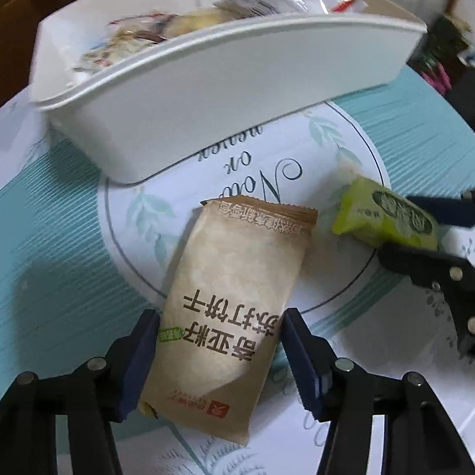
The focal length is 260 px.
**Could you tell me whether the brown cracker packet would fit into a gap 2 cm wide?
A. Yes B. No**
B.

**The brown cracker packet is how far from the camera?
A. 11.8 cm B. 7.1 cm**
A.

